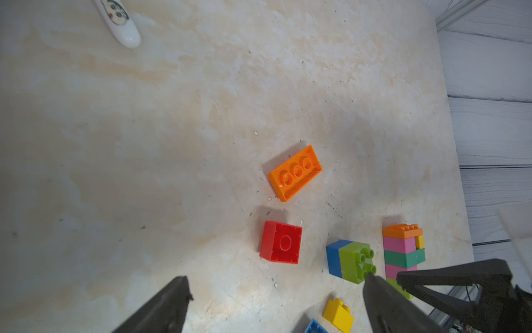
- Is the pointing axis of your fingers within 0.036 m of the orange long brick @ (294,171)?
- yes
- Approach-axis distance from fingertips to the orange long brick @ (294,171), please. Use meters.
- approximately 0.111 m
